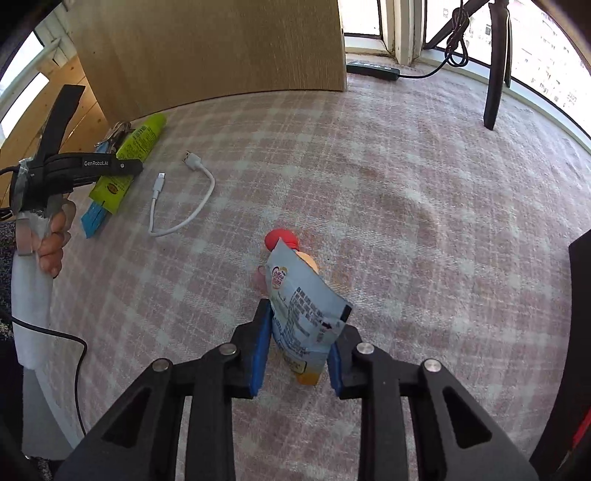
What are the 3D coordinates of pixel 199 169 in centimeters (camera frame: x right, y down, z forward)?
(-9.4, -7.5, 19.8)

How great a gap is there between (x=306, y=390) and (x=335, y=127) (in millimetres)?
204

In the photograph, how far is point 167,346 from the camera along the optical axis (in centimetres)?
13.9

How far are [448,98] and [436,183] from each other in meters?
0.146

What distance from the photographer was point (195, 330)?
139mm

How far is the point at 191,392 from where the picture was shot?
0.060 metres

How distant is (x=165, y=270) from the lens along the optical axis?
0.163 metres

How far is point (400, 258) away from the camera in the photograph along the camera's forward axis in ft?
0.427

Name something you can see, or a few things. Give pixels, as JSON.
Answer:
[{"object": "pale blue coffee sachet", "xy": [303, 307]}]

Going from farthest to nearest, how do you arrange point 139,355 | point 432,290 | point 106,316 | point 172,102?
point 172,102, point 106,316, point 139,355, point 432,290

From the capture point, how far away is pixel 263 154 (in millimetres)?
186

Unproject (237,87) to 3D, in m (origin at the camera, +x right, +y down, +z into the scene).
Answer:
(-0.075, -0.204, 0.232)

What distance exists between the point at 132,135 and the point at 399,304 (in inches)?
13.07

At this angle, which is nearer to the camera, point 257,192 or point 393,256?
point 393,256

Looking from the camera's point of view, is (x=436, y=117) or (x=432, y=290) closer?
(x=432, y=290)

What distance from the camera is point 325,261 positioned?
0.139m

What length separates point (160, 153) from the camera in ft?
0.764

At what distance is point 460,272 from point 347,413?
0.110 meters
